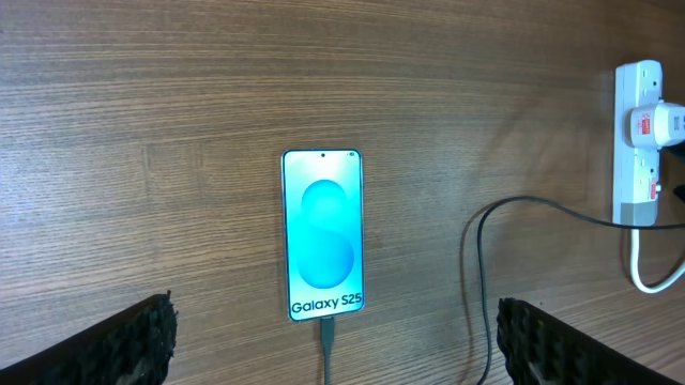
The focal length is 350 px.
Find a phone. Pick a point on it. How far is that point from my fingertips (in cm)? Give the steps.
Where the fingertips would meet: pixel (339, 316), depth ≈ 9.5 cm
Phone: pixel (322, 178), depth ≈ 29.5 cm
Ahead = object depth − fingertip depth = 29.5 − 9.5 = 20.0 cm
Right of the fingertips ≈ -1.6 cm
Down from the fingertips ≈ -4.7 cm
Total distance = √(ahead² + right² + down²) = √(20.0² + (-1.6)² + (-4.7)²) = 20.6 cm
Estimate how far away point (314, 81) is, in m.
0.30
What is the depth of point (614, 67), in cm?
43.8
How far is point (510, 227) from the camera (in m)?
0.39
